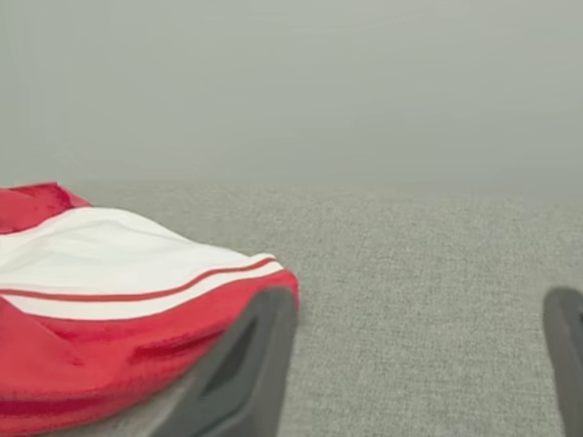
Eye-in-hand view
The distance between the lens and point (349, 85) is 701 millimetres.
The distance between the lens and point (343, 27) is 676 millimetres.
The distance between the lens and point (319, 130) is 737 millimetres.
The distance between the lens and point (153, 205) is 441 millimetres.
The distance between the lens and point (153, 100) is 781 millimetres.
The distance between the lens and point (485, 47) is 637 millimetres.
